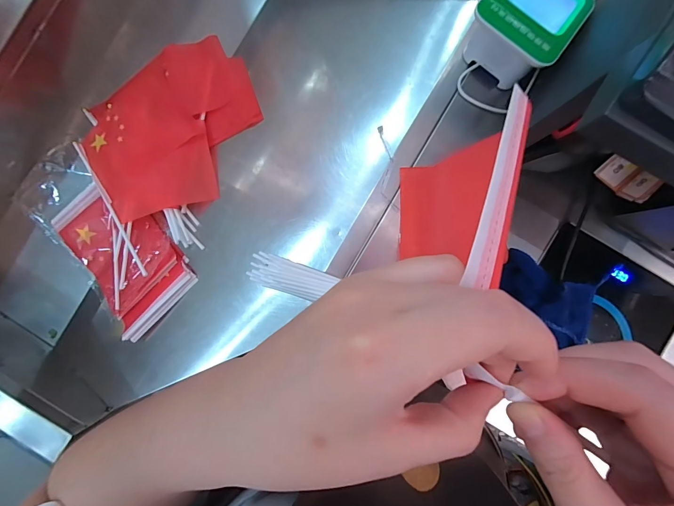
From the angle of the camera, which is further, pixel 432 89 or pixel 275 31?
pixel 275 31

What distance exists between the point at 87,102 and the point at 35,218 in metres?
0.218

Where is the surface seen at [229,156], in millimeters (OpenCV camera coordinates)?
(-168, -151, 499)

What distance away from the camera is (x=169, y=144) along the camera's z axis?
1.650 feet

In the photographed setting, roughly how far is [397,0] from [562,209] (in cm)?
39.8

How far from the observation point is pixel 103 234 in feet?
1.789

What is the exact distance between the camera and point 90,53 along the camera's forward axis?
52.7cm

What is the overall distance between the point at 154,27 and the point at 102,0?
0.078 meters

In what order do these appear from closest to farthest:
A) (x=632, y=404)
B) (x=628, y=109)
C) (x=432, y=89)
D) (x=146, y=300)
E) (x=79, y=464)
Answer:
(x=632, y=404)
(x=79, y=464)
(x=628, y=109)
(x=432, y=89)
(x=146, y=300)

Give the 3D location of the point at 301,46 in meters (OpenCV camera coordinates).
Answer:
(-0.057, -0.329, 0.510)

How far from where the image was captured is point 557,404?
0.456 feet

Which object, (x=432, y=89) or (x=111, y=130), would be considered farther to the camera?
(x=111, y=130)

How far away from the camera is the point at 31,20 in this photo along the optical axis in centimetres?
44.9

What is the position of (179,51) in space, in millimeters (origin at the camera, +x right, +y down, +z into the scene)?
(-269, -344, 544)

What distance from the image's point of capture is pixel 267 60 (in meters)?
0.525

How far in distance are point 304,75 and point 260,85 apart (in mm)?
76

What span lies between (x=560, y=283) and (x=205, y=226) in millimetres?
513

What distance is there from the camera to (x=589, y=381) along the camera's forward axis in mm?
113

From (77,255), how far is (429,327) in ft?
2.159

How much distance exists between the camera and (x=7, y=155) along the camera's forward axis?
20.50 inches

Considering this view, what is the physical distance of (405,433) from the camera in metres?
0.110

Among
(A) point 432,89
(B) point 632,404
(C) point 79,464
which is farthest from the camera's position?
(A) point 432,89
